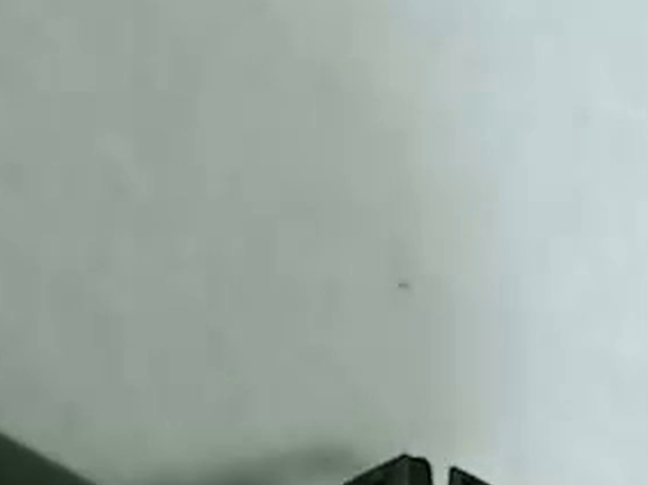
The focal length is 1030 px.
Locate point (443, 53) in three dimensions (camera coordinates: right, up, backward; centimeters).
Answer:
(1.5, 2.3, -12.9)

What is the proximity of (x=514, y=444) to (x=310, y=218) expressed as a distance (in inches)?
1.53

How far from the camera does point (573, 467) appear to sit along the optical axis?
0.130 m

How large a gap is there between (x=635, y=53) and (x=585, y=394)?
4.4cm

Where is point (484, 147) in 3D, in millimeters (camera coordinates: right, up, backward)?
(20, 12, -129)

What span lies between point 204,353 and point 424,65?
0.145 feet

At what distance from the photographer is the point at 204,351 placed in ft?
0.419

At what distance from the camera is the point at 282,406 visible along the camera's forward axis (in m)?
0.128

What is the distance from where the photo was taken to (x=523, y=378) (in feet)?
0.426

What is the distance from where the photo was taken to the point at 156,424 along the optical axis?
12.7 centimetres

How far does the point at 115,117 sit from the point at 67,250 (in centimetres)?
1.6

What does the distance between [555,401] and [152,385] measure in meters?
0.050

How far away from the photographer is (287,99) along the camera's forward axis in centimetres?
12.8

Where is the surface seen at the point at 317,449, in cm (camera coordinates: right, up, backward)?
(-0.1, -2.6, -12.9)

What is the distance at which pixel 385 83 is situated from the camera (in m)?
0.128

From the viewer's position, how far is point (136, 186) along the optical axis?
5.00 inches

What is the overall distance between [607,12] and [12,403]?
8.6 cm

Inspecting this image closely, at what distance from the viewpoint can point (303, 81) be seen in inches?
5.04
